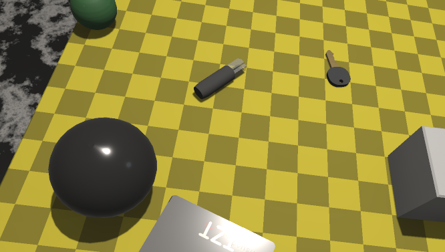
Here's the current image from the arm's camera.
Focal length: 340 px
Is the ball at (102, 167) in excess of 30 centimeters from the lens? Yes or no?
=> No
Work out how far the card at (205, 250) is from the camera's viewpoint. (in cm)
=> Its depth is about 23.8 centimeters.
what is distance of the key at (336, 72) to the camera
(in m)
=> It's about 0.322 meters away.
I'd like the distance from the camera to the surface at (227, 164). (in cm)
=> 27.3 centimeters or so.
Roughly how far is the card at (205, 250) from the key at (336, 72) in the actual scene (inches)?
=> Estimated: 8.1 inches.
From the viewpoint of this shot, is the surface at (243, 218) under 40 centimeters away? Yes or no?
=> Yes
